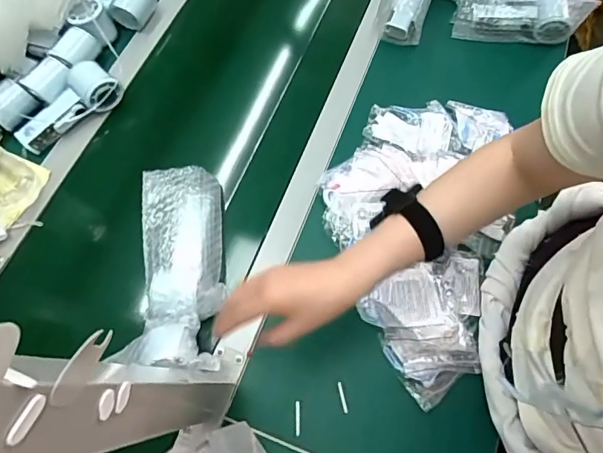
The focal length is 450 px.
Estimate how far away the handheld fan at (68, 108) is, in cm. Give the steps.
Opposite edges: (28, 152), (108, 72)
True span ~ 16.5 cm
Apparent span = sqrt((108 - 28)**2 + (152 - 72)**2) = 113 px
Depth = focal length * true span / apparent span = 450 * 16.5 / 113 = 65.7 cm
